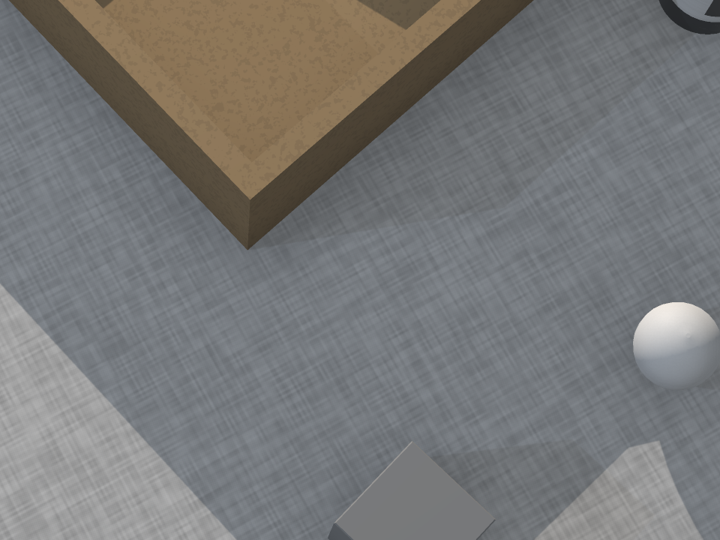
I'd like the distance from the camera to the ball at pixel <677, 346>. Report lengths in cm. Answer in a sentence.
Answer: Measured from the camera, the ball at pixel <677, 346> is 80.8 centimetres away.
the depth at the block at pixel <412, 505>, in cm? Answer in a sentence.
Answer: In this image, the depth of the block at pixel <412, 505> is roughly 77.0 centimetres.
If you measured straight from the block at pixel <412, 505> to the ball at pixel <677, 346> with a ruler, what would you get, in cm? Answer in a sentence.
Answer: The actual distance between the block at pixel <412, 505> and the ball at pixel <677, 346> is close to 14.0 centimetres.
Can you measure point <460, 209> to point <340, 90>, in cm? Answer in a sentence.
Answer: Between point <460, 209> and point <340, 90>, the distance is 10.1 centimetres.
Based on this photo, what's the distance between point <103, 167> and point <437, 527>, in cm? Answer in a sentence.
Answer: The direct distance between point <103, 167> and point <437, 527> works out to 23.3 centimetres.
